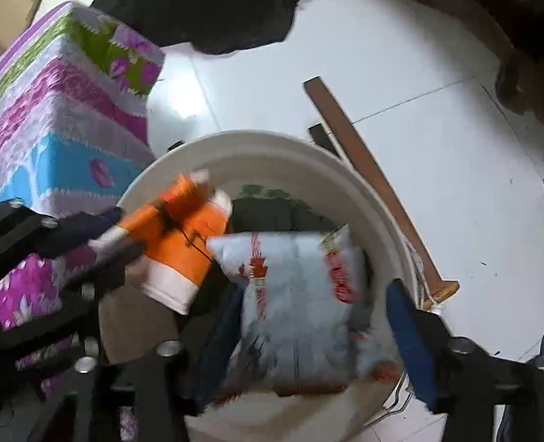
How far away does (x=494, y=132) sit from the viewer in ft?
2.06

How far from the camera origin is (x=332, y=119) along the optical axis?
0.46 metres

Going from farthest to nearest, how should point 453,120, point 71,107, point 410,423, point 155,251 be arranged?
point 453,120
point 410,423
point 71,107
point 155,251

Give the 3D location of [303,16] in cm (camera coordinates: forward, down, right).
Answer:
(79.7, -65.0, 7.6)

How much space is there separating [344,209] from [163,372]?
0.19 m

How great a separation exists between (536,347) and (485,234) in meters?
0.36

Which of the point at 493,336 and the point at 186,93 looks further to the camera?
the point at 186,93

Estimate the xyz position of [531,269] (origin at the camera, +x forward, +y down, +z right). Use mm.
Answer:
(545, 131, 648)

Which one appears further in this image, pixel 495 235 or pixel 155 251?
pixel 495 235

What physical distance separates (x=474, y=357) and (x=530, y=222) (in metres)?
0.79

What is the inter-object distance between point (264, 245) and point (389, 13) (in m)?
0.99

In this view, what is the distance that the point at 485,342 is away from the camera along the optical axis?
536 mm

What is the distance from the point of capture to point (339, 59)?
740mm

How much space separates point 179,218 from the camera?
0.17m

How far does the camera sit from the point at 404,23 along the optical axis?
74.0 centimetres

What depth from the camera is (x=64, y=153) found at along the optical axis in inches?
9.19

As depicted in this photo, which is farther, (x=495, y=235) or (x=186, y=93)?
(x=186, y=93)

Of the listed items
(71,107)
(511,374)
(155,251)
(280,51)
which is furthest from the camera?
(280,51)

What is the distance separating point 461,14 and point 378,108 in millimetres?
593

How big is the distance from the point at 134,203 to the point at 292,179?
0.13 metres

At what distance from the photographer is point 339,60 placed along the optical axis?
2.423ft

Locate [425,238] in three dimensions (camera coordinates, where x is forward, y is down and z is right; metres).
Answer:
(0.612, 0.041, 0.343)

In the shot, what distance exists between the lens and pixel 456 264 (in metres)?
0.59
